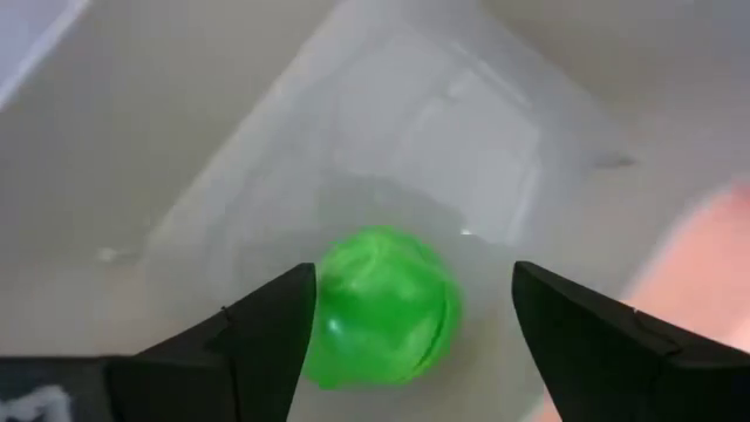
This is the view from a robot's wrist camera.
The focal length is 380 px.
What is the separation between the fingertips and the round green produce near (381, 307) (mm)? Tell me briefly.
The distance separating the round green produce near (381, 307) from the fingertips is 13 mm.
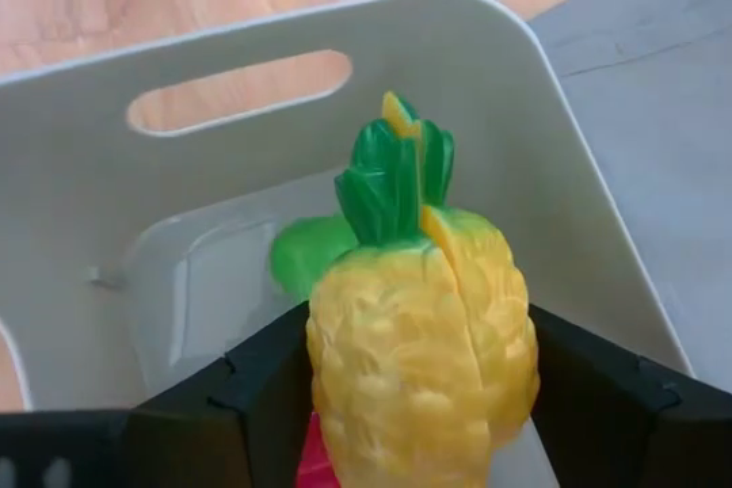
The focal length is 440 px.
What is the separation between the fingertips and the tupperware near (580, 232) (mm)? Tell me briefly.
The distance separating the tupperware near (580, 232) from the fingertips is 49 mm.
